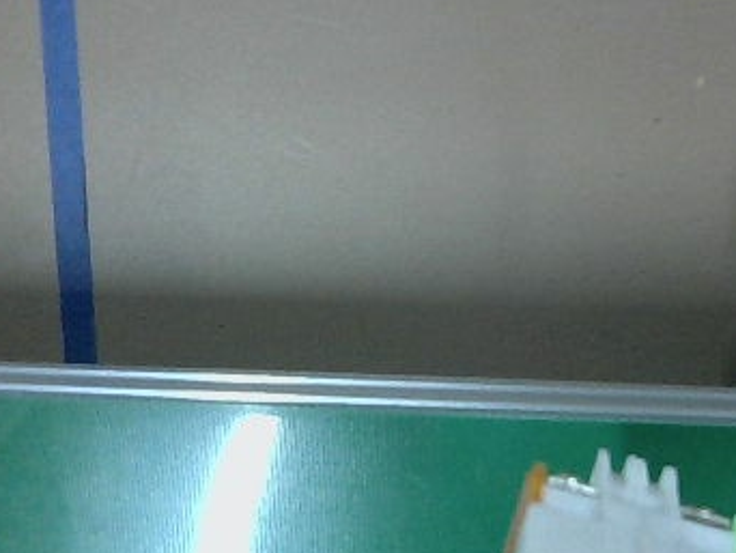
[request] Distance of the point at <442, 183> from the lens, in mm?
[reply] 262 millimeters
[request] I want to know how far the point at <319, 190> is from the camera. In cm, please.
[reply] 27.0 centimeters
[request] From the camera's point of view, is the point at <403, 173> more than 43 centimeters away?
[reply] No
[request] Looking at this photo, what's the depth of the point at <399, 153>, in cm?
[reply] 26.3 centimeters
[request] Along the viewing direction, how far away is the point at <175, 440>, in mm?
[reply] 221 millimeters
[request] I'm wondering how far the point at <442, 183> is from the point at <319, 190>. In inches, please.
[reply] 1.3 inches
